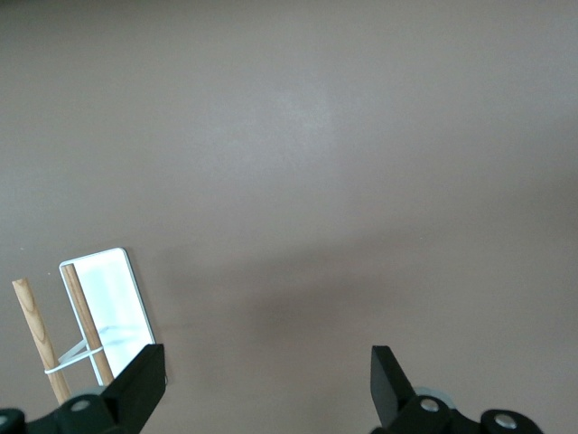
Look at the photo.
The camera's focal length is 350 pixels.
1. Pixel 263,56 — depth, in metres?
0.51 m
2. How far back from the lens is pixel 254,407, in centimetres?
57 cm
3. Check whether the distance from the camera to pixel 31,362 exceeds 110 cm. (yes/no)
No
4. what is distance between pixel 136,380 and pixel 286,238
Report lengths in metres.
0.42 m
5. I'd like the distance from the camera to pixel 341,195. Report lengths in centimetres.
53 cm
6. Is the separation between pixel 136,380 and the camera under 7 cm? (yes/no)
No
